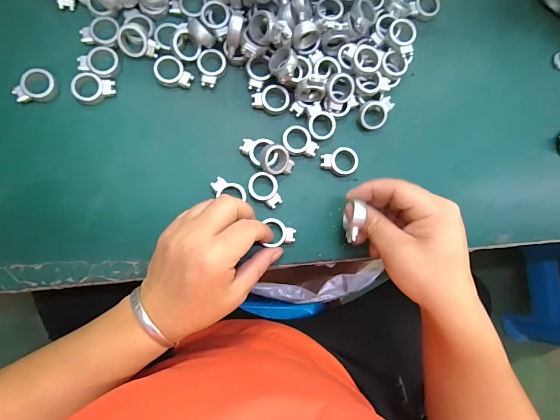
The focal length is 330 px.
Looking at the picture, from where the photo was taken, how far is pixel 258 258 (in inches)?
10.92

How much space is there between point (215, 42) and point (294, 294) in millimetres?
360

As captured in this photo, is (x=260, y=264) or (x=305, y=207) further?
(x=305, y=207)

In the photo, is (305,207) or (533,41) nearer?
(305,207)

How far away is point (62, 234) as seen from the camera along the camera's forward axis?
285 mm

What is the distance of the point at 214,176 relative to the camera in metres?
0.30

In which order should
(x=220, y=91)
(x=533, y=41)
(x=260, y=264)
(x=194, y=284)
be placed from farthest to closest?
1. (x=533, y=41)
2. (x=220, y=91)
3. (x=260, y=264)
4. (x=194, y=284)

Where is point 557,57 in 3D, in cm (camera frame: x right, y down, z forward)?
(30.3, -16.7, 35.8)

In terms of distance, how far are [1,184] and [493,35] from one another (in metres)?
0.50

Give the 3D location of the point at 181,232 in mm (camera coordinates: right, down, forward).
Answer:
(-74, 17, 250)

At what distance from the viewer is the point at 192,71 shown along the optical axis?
0.994ft

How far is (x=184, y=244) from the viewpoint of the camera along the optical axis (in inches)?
9.56

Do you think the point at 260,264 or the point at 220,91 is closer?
the point at 260,264

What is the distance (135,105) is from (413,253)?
265 mm

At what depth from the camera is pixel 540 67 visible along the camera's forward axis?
1.175 ft

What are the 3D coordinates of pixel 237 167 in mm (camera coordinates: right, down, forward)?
(-39, -39, 303)

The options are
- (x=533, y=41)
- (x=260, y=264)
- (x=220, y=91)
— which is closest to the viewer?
(x=260, y=264)

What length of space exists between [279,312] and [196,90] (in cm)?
38.6

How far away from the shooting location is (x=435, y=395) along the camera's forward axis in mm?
289

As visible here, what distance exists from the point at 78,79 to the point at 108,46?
1.56 inches

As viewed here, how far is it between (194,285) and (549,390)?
5.612 ft

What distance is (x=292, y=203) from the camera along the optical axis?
12.14 inches

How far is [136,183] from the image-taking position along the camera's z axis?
294 mm
